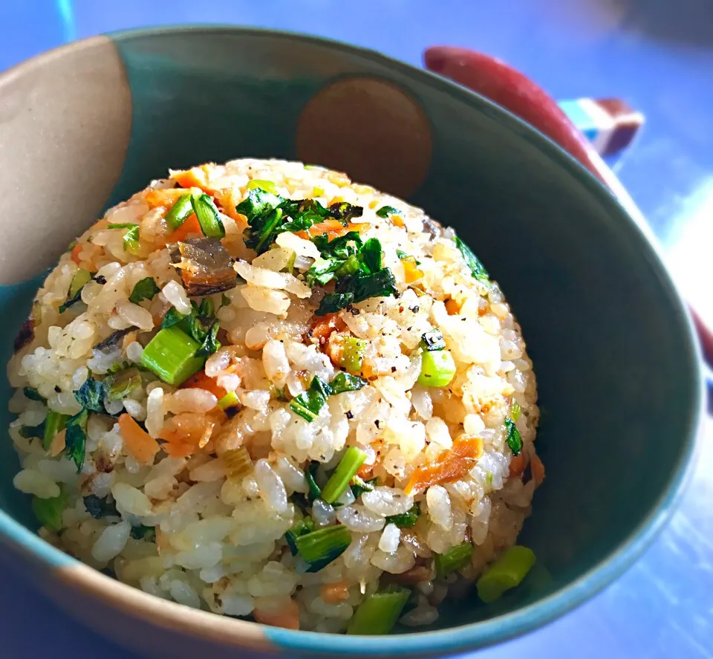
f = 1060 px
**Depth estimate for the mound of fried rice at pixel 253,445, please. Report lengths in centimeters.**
The depth is 18.8 cm.

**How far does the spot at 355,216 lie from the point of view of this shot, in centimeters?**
21.4 cm or so.

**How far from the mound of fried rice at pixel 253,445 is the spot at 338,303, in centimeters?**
Straight line: 3.1 cm.

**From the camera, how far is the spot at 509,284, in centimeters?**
Maybe 25.1 cm.

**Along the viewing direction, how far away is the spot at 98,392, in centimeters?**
Looks like 19.3 cm.

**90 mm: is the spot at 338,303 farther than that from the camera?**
Yes.

